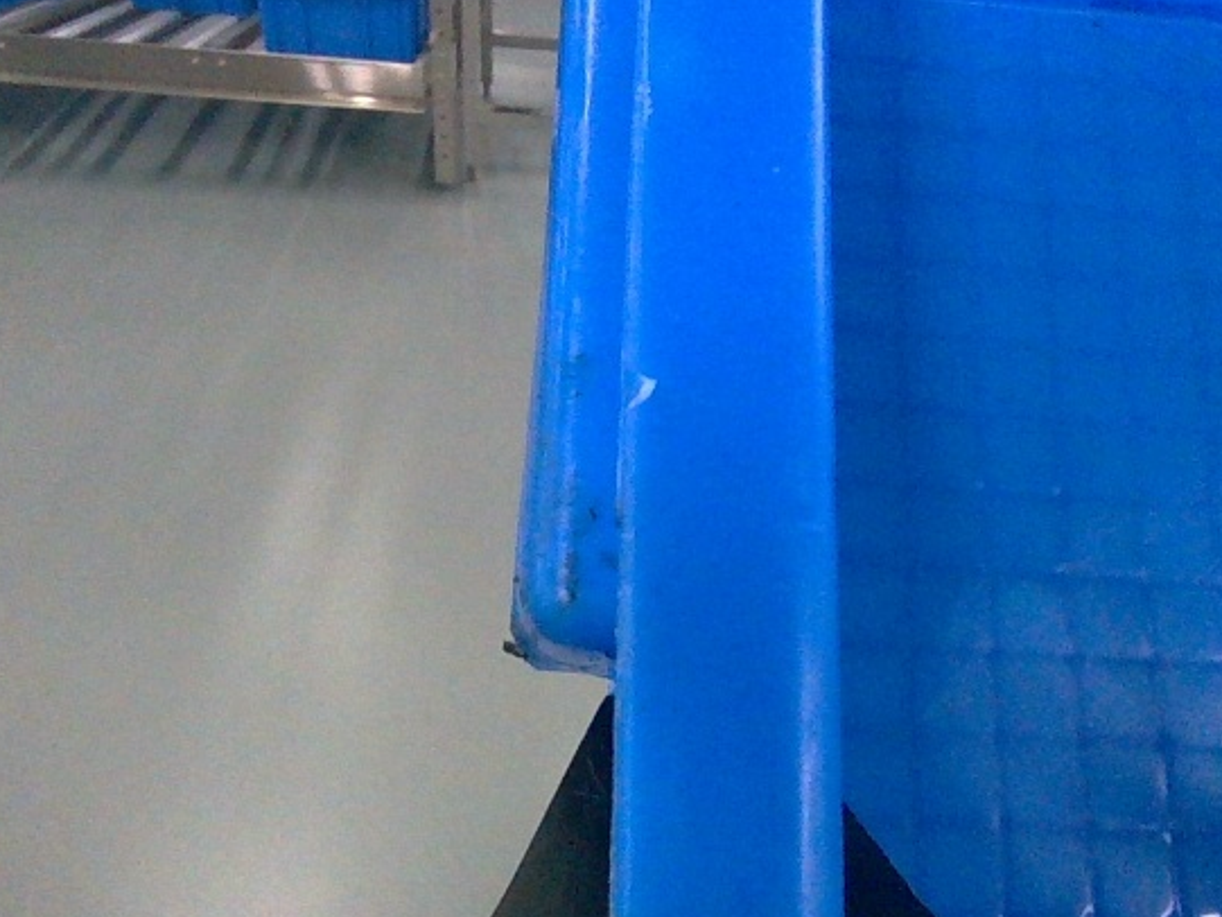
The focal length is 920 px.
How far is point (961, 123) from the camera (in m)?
0.258
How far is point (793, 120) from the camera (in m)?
0.074
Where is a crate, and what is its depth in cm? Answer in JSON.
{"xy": [394, 16], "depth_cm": 187.4}
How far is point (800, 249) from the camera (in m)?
0.071
